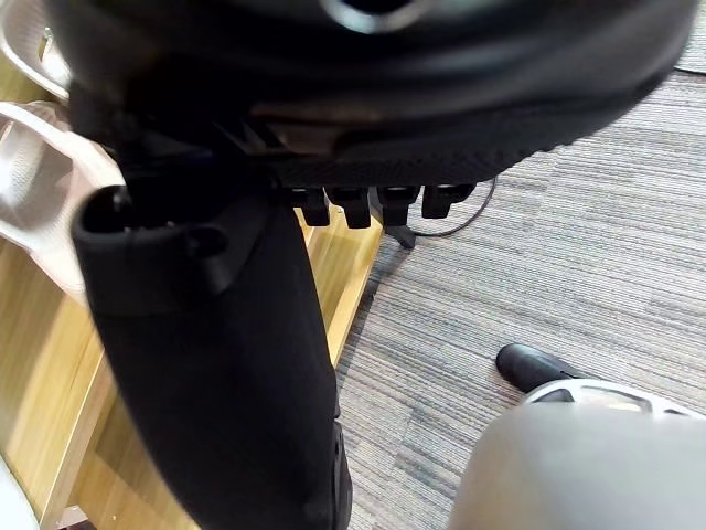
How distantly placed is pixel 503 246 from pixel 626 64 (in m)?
0.551

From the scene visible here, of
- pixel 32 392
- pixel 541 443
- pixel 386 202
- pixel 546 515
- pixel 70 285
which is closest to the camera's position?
pixel 386 202

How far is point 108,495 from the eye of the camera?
40.3 cm

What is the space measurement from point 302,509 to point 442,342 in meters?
0.520

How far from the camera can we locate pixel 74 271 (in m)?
0.204

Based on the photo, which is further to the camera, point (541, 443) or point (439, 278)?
point (439, 278)

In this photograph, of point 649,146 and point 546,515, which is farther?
point 649,146

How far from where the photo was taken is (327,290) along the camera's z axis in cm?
53.9

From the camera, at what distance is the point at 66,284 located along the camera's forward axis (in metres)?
0.208

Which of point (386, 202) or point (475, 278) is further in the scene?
point (475, 278)

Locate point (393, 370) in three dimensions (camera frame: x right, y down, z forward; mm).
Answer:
(60, 176, 583)

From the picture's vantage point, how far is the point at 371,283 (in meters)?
0.635

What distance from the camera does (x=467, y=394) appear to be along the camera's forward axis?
528 mm

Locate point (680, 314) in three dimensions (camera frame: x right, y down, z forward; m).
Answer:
(0.433, 0.059, 0.442)

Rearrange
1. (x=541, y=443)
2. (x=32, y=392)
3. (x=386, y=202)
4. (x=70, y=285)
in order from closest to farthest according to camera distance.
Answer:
(x=386, y=202)
(x=541, y=443)
(x=70, y=285)
(x=32, y=392)

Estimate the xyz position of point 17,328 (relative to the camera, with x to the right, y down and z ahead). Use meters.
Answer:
(-0.284, 0.048, 0.271)

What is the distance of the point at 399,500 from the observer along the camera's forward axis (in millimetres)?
534

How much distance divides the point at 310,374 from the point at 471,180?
1.92 inches

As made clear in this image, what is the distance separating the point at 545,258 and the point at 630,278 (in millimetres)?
111

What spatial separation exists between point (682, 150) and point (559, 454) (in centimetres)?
55.5

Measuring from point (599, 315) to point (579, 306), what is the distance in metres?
0.027

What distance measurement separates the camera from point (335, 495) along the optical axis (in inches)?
3.11

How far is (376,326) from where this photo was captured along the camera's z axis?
0.613 meters
